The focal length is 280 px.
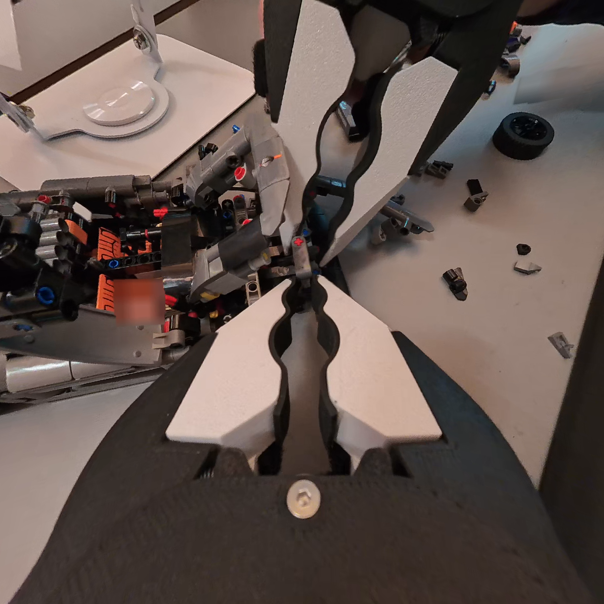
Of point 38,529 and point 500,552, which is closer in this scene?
point 500,552

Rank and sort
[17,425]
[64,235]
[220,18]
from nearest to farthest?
[64,235]
[17,425]
[220,18]

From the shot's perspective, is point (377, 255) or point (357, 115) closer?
point (357, 115)

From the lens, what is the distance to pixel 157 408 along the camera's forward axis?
0.227 ft

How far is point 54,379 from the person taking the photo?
12.8cm

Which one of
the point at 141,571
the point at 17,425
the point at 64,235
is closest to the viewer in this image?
the point at 141,571

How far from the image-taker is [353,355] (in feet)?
0.278

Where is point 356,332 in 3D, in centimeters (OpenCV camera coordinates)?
(1.9, 1.1, 9.4)

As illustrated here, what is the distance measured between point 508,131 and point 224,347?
11.53 inches

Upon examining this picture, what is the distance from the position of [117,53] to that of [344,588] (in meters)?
0.446

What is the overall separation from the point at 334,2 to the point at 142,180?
0.134m

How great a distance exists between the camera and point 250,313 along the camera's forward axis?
10.5 centimetres

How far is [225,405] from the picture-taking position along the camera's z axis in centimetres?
7.0

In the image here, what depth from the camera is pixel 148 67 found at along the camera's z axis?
28.4cm

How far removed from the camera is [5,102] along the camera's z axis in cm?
21.2

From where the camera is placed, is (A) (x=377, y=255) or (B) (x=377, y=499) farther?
(A) (x=377, y=255)

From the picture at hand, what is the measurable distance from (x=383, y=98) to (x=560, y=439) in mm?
194

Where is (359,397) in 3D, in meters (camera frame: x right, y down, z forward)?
(0.015, 0.025, 0.071)

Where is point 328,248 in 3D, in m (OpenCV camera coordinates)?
(0.015, -0.029, 0.153)

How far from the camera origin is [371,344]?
8.9cm

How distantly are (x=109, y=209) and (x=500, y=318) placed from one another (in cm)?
25.5

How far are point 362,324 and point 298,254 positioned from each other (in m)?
0.058

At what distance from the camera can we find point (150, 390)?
74 millimetres
